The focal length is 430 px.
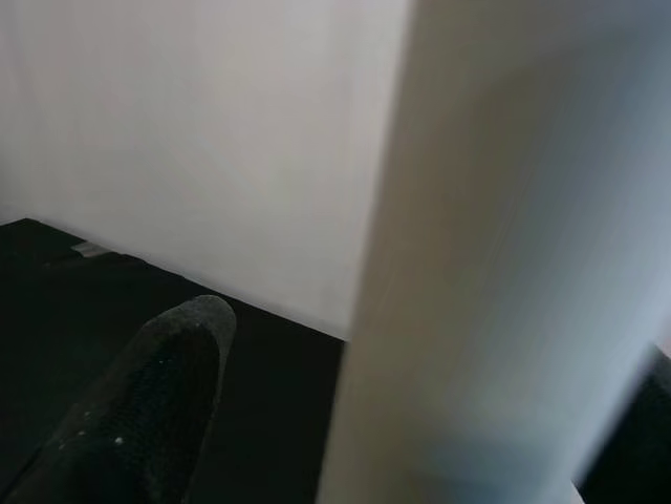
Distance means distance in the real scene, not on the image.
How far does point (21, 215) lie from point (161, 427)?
91.3 centimetres

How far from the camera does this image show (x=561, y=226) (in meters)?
0.07

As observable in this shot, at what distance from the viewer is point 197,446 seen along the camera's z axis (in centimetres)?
7.1

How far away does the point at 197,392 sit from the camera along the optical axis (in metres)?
0.07

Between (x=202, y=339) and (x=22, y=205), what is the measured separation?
2.907 feet

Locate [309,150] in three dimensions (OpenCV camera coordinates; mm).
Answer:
(-32, -110, 466)

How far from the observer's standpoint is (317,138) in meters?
0.46

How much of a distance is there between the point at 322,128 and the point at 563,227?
40.4 cm

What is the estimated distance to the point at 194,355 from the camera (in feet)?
0.24

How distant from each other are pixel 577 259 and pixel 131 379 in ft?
0.24

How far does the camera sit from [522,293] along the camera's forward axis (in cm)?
7.0

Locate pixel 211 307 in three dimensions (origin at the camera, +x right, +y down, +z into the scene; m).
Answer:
(-0.027, 0.012, 0.092)

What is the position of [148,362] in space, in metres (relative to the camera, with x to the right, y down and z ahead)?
(-0.030, 0.018, 0.068)

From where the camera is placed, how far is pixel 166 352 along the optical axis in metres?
0.07

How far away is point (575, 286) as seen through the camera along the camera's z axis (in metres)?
0.07

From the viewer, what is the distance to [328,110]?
44.0 centimetres
